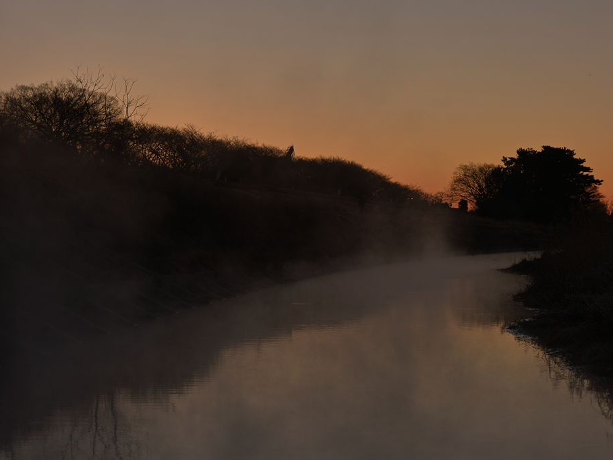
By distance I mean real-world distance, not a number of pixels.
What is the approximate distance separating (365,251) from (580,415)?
1449 inches

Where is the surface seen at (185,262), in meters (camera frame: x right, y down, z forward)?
(-3.97, 1.07, 21.89)

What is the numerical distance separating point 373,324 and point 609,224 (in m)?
7.61

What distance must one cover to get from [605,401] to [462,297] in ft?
46.7

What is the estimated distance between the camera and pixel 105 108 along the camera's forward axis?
120 feet

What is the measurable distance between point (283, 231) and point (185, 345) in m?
23.4

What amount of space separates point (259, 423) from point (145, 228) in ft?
57.4

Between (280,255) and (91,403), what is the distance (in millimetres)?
21244

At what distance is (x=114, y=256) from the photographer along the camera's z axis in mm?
19062

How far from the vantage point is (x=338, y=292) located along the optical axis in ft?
78.4

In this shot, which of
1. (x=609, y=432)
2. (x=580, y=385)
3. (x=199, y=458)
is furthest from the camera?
(x=580, y=385)

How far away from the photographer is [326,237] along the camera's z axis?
41.2 metres

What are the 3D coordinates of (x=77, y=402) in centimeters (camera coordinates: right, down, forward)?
(-297, 224, 867)

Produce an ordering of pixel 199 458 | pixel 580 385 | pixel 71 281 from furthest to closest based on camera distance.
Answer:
pixel 71 281
pixel 580 385
pixel 199 458

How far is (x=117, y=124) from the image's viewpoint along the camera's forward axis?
3632 centimetres

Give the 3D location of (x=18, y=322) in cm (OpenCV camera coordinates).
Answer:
(-518, 167, 1197)

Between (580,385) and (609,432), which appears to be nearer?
(609,432)

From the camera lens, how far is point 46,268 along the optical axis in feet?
49.5

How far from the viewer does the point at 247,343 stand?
13.1m

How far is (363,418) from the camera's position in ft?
26.1

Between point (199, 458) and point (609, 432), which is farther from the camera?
point (609, 432)

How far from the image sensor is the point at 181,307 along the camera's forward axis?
18.5 m

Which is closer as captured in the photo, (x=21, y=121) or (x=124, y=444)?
(x=124, y=444)
